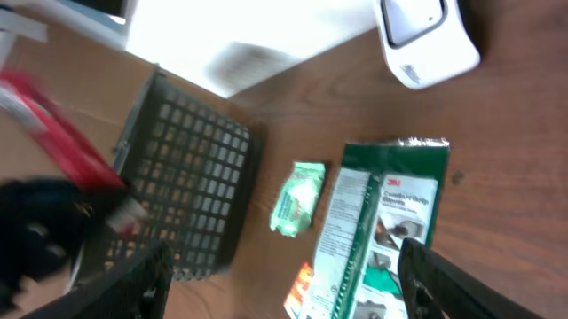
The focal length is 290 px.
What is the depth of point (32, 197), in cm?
20.2
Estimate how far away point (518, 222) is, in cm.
24.7
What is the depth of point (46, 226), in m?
0.207
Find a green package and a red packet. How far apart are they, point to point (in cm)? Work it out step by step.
Green package: pixel (290, 218), depth ≈ 46.7 cm
Red packet: pixel (298, 291), depth ≈ 39.1 cm
Difference in the image plane ≈ 8.4 cm
Depth difference = 46.7 − 39.1 = 7.6 cm
Distance = √(difference in the image plane² + depth difference²) = √(8.4² + 7.6²) = 11.3 cm
